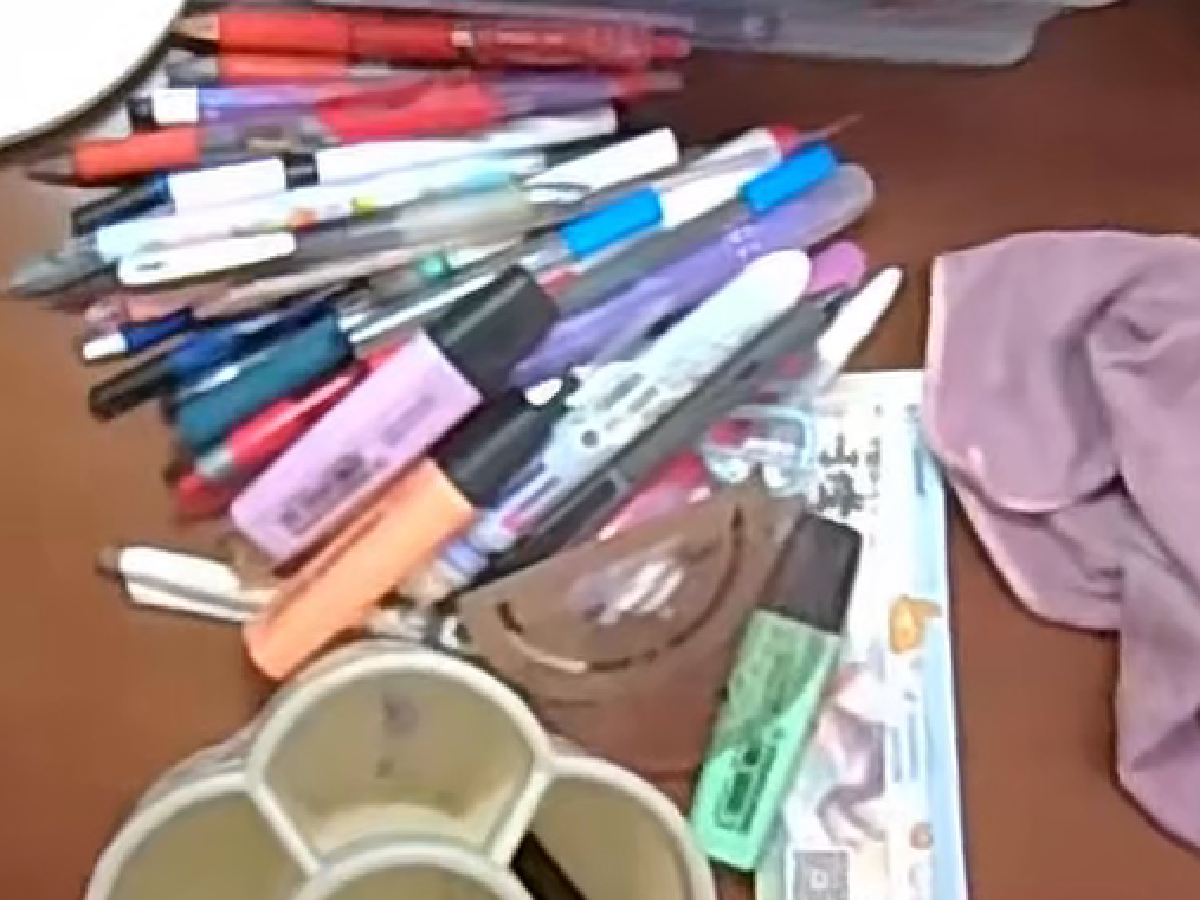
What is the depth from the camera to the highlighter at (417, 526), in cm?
51.3
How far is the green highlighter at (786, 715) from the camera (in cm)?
53.4
